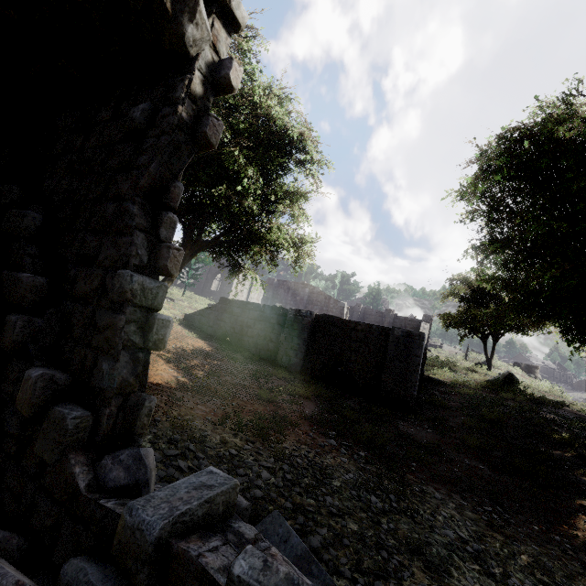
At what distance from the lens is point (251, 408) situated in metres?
7.89

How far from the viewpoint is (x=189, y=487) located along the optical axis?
2197 millimetres

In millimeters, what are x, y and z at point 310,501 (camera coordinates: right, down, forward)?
(287, 3349, 4711)

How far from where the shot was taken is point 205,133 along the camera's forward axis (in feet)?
11.5

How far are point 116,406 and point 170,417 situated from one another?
3.63 m

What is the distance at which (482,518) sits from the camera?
5.50 m

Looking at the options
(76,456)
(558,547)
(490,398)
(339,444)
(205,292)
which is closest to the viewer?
(76,456)

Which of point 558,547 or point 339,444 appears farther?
point 339,444

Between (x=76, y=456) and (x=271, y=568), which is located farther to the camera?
(x=76, y=456)

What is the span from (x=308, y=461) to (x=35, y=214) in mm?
6164

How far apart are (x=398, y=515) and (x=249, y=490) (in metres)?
2.60

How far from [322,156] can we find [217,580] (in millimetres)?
10573

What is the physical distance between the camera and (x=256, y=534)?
7.14ft

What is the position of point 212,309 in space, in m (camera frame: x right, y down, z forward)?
(-4.67, 0.93, 17.06)

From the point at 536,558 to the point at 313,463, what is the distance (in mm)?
3778

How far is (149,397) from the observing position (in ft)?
9.84

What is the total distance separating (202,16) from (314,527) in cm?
663

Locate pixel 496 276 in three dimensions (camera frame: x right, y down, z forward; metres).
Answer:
(6.67, -0.52, 9.59)

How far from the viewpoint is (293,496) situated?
4711 mm

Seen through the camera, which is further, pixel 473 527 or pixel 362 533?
pixel 473 527

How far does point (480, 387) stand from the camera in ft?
52.9

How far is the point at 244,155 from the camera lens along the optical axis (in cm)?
913

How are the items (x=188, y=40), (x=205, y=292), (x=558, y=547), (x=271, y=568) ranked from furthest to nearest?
(x=205, y=292) > (x=558, y=547) > (x=188, y=40) > (x=271, y=568)
